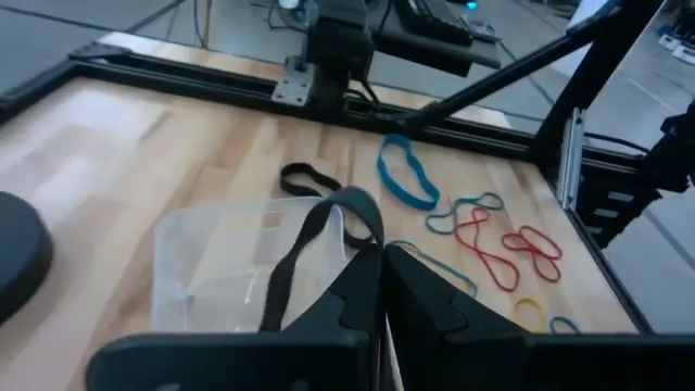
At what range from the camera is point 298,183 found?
43.1 cm

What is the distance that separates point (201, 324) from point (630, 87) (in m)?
4.378

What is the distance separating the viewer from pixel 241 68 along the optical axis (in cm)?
61.1

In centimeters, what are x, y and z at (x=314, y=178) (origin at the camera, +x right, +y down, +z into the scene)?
(-4.5, -2.5, 44.1)

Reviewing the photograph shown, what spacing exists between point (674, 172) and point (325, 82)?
0.610 meters

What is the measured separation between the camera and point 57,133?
15.99 inches

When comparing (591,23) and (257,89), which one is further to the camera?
(257,89)

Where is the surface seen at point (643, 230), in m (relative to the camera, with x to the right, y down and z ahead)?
(1.645, 0.179, 1.952)

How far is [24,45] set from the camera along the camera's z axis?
211.0 centimetres

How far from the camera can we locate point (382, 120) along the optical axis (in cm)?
54.3

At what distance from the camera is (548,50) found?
0.473 metres

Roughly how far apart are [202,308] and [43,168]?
24.6cm

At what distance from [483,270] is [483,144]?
0.256 meters

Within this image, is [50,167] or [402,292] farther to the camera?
[50,167]

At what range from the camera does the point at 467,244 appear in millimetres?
405

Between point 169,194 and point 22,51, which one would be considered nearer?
point 169,194

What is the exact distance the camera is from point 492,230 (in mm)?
435

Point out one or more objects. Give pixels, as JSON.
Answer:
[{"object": "black rubber band", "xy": [325, 217]}]
